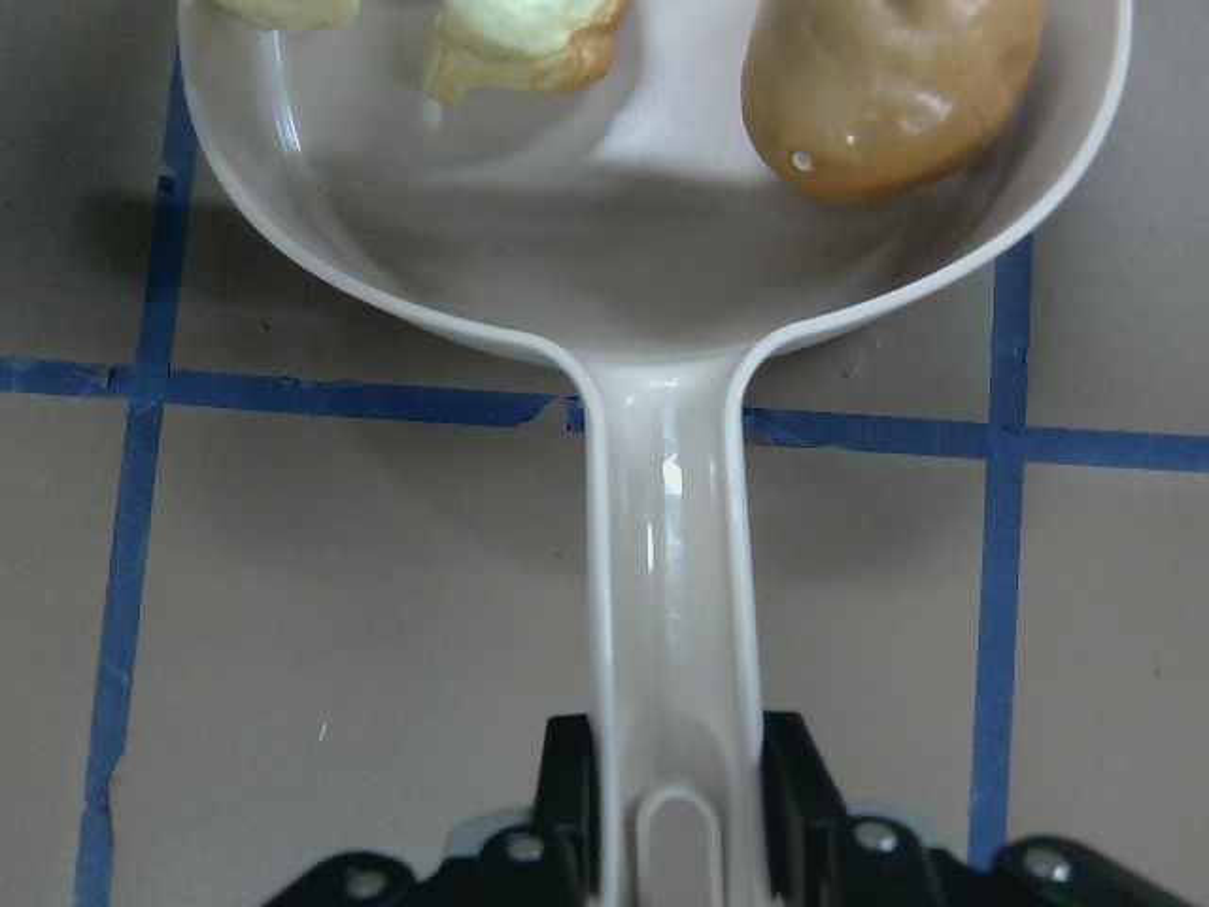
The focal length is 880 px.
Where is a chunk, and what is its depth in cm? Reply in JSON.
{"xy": [522, 36], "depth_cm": 21.6}
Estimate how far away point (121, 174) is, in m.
0.254
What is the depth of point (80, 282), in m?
0.251
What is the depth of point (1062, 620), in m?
0.234
